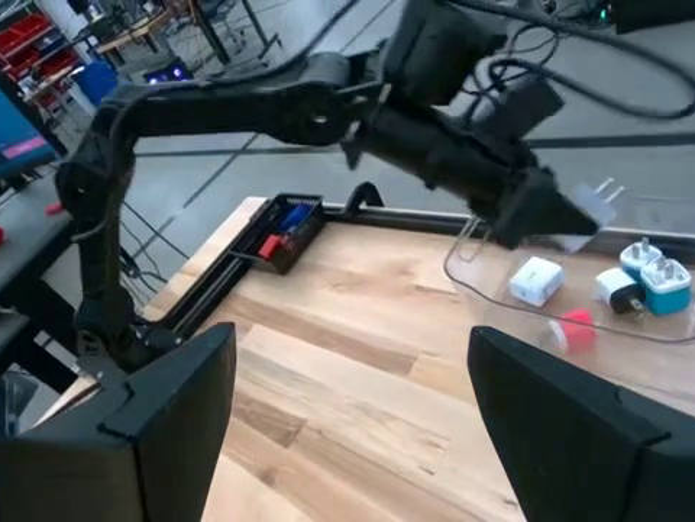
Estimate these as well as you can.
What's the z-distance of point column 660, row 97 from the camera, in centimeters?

approx. 209.4 centimeters

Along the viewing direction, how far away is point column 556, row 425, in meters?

approx. 0.078 meters

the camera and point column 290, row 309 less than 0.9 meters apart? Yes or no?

yes

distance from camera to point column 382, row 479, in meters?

approx. 0.472 meters

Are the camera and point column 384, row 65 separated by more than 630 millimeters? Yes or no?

no

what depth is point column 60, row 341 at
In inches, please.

approx. 39.8 inches

